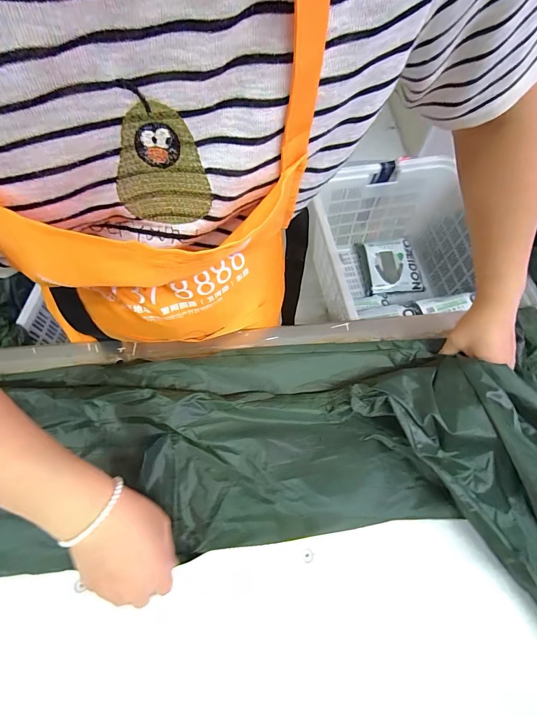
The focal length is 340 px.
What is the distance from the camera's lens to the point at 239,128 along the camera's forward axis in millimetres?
186

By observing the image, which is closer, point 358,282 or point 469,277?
point 469,277

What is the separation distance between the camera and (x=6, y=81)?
0.443 feet

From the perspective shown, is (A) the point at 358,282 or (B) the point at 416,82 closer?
(B) the point at 416,82

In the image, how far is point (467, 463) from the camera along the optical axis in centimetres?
37.5

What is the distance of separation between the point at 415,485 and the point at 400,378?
120mm

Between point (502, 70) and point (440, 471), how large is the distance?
344mm

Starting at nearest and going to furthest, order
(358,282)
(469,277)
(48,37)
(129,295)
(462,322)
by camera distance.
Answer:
(48,37) → (129,295) → (462,322) → (469,277) → (358,282)

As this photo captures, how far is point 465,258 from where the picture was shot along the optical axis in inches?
47.54

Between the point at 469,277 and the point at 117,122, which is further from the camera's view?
the point at 469,277

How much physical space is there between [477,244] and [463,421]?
0.645 feet

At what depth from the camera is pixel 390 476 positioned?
378 millimetres

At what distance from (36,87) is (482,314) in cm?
43.4

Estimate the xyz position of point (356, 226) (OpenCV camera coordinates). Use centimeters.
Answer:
(36.9, -54.8, 139.5)

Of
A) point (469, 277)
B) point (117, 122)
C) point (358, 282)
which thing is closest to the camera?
point (117, 122)

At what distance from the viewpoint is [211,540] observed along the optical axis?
0.354 m

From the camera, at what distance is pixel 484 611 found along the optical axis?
486mm

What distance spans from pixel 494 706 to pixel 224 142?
0.715m

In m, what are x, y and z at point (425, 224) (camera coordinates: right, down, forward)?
(0.639, -0.543, 1.362)

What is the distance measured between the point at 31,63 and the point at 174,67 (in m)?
0.058

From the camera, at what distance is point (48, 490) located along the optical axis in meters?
0.255

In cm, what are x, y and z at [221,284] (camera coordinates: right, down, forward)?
(-5.1, -8.1, 37.2)

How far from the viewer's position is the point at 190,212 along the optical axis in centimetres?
22.8
